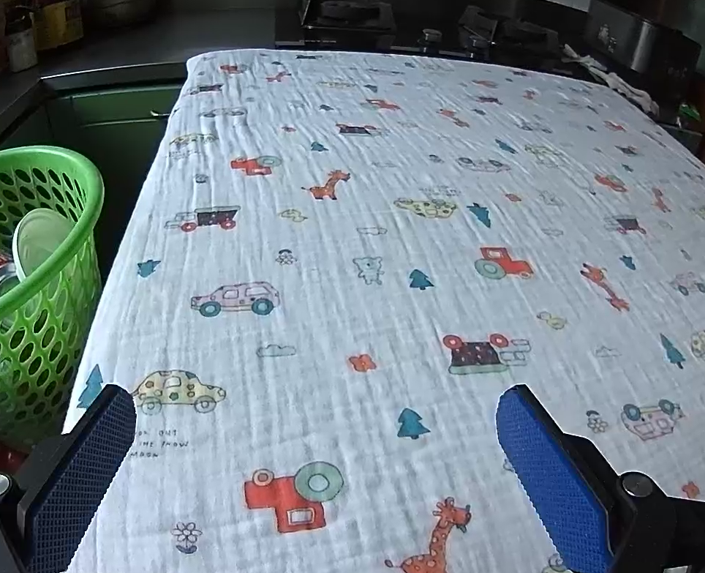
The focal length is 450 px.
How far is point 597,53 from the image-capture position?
0.935 meters

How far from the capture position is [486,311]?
0.285 m

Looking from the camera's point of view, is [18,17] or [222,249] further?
[18,17]

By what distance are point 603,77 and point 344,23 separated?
2.011ft

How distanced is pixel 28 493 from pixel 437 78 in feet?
2.234

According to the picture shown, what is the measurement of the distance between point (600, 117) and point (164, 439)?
28.22 inches

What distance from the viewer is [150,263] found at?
0.936ft

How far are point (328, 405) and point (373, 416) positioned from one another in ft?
0.077

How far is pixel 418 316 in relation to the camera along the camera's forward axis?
276 mm

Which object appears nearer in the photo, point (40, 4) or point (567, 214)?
point (567, 214)

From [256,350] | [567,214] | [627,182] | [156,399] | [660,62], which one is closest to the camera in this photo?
[156,399]

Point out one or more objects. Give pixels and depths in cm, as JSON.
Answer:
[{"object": "white cloth", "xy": [386, 302], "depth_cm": 28.2}]

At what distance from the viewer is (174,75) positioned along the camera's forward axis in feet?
2.194

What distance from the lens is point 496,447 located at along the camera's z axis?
8.51 inches

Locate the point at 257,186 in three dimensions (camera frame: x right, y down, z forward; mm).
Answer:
(-78, -82, 361)

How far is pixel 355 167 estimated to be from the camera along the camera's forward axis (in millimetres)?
395

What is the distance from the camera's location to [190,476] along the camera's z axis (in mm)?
188

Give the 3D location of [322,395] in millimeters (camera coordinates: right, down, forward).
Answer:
(-15, 57, 231)
